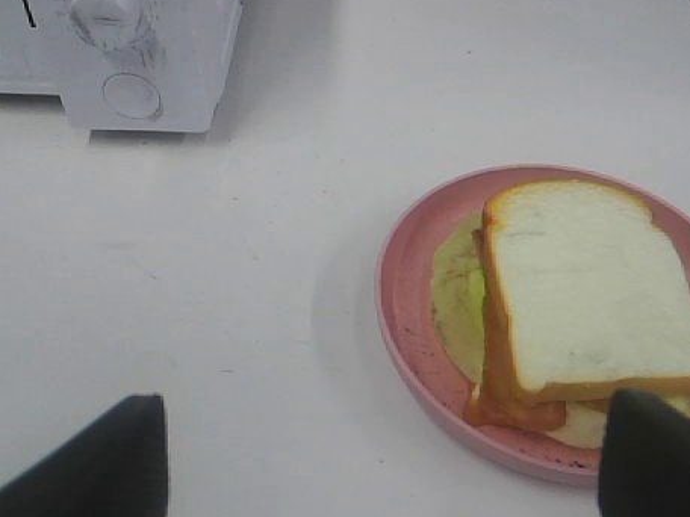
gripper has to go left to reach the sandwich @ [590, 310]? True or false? false
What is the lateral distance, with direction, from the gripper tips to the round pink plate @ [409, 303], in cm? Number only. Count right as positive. +2.0
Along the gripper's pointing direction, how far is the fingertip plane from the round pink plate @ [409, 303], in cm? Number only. 29.0
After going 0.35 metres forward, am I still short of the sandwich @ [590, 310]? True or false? false
